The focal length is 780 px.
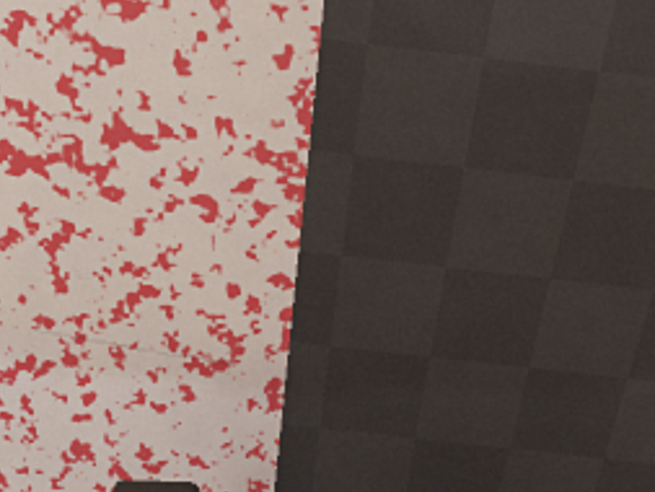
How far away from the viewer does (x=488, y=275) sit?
14.5 cm

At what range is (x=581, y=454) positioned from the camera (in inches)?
6.34

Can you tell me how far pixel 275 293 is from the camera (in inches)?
5.85

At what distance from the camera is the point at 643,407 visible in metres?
0.16

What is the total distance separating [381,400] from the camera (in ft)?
0.52

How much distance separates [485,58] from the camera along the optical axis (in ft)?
0.42
